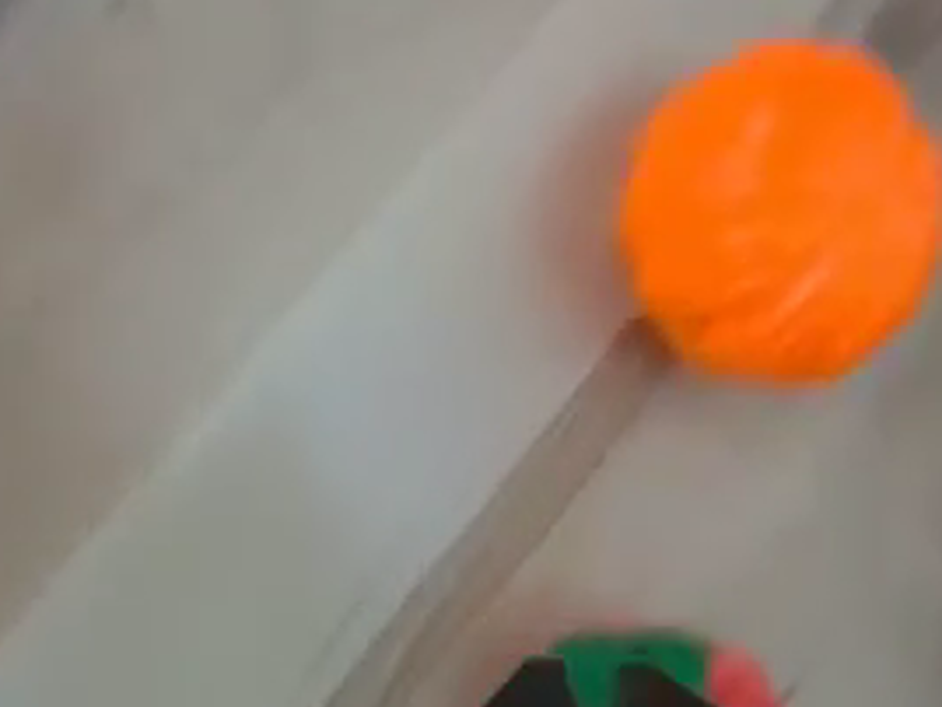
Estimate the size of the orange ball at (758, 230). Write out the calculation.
Actual size ≈ 5.0 cm
Edge pixels: (639, 310), (921, 122)
Apparent size = sqrt((921 - 639)^2 + (310 - 122)^2) = 339 px
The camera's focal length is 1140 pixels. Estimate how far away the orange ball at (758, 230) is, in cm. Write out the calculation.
Depth = focal length * actual size / apparent size = 1140 * 5.0 / 339 = 16.8 cm
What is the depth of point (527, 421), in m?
0.187
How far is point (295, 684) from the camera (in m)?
0.175
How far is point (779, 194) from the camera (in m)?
0.159
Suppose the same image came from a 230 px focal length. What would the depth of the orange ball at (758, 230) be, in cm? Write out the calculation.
Depth = focal length * actual size / apparent size = 230 * 5.0 / 339 = 3.4 cm
